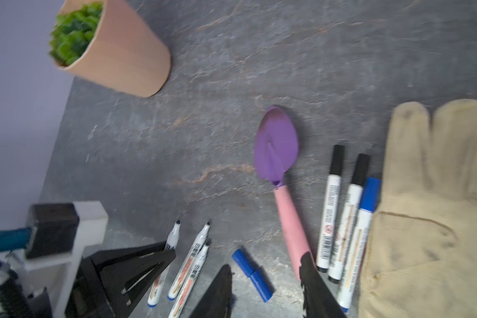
### To centre the glove, which direction would be productive to pan, right or left?
Options: right | left
right

### If this picture were rotated 180 degrees, would the purple trowel end up to the right or left of the glove?
Options: left | right
right

### Suppose the picture is drawn on a screen starting at its bottom row. Which shows up first, the glove or the purple trowel?
Options: the glove | the purple trowel
the glove

